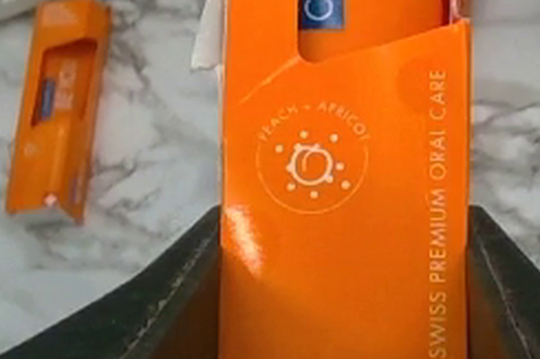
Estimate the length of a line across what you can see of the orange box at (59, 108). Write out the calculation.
True size ~ 4.5 cm
Edge pixels: (22, 103), (94, 114)
Size in pixels = sqrt((94 - 22)**2 + (114 - 103)**2) = 73 px
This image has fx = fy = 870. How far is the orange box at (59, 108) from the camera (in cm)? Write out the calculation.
Distance = focal length * true size / size in pixels = 870 * 4.5 / 73 = 53.6 cm
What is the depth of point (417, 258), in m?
0.129
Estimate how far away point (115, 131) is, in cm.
57.4
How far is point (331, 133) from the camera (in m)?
0.131
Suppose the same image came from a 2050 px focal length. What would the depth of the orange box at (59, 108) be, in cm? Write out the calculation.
Distance = focal length * true size / size in pixels = 2050 * 4.5 / 73 = 126.4 cm
